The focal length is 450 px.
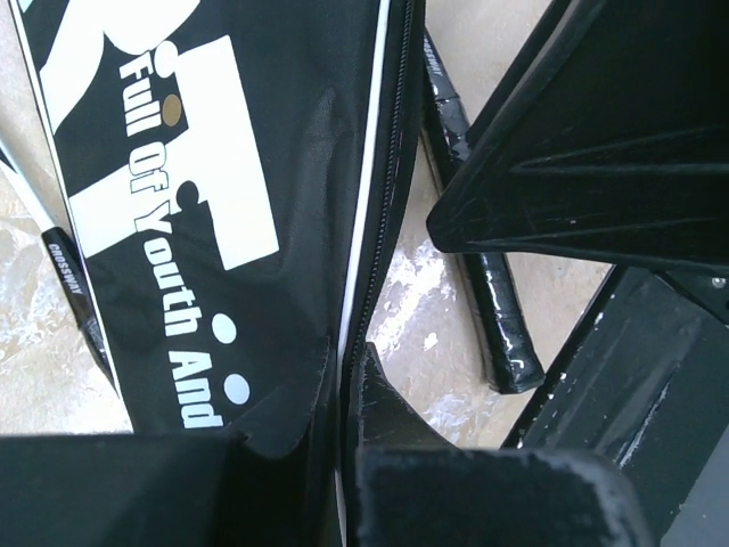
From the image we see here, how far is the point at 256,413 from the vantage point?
86mm

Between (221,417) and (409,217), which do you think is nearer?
(221,417)

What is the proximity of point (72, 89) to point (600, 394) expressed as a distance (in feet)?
1.037

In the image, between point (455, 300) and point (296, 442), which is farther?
point (455, 300)

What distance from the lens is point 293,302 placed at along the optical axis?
152mm

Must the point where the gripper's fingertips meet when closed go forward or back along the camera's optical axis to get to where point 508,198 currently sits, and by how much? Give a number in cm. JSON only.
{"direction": "back", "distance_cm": 3.4}

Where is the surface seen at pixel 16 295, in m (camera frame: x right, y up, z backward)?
(-0.175, -0.009, -0.216)

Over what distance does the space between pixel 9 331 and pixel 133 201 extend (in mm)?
107

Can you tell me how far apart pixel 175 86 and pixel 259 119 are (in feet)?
0.136

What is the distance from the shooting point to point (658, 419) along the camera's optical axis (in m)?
0.269

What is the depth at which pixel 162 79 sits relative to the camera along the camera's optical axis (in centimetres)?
16.9

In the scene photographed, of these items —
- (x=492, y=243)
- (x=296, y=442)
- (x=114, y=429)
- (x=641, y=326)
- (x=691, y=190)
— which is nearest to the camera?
(x=296, y=442)

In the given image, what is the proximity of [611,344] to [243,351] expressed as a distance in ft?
0.721

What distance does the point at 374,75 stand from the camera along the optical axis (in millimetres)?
134

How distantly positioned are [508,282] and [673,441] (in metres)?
0.153

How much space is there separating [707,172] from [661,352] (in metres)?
0.229

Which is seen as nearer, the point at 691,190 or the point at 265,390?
the point at 691,190

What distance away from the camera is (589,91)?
0.091 m

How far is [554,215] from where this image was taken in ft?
0.366

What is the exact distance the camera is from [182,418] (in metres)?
0.181

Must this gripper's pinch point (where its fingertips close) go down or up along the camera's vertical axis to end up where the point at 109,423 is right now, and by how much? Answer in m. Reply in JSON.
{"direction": "down", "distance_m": 0.050}

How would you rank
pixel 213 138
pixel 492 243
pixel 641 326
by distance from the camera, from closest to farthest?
pixel 492 243
pixel 213 138
pixel 641 326

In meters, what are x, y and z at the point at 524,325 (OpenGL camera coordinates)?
(0.083, -0.026, -0.241)

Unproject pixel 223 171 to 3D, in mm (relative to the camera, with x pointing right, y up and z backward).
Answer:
(-53, 38, -159)

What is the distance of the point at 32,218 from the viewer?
0.218 metres

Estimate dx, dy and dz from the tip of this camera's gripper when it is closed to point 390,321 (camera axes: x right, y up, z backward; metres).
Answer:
(0.018, -0.001, -0.101)

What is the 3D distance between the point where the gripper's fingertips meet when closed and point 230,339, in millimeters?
49
